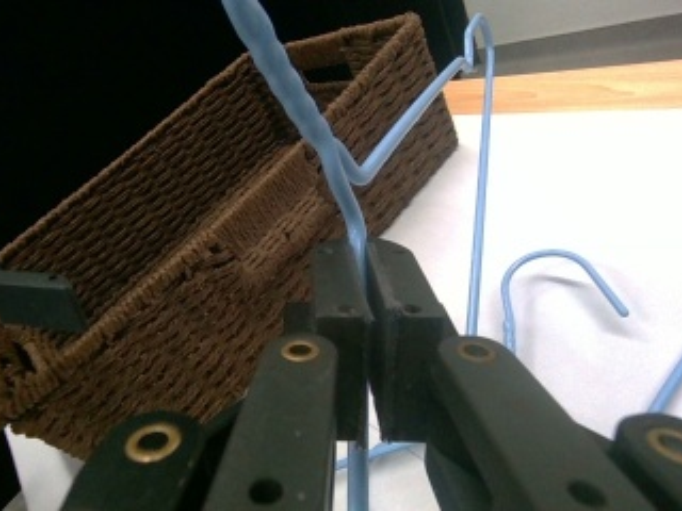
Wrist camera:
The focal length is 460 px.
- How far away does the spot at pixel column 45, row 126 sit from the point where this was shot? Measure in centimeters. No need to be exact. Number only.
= 91
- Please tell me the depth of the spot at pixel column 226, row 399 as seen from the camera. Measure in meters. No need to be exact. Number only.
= 0.31
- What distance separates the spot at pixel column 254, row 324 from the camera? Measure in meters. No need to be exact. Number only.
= 0.32
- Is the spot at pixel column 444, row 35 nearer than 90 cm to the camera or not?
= Nope.
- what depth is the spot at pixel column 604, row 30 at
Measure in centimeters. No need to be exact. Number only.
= 155
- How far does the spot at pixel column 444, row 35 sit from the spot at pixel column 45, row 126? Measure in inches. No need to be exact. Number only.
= 47
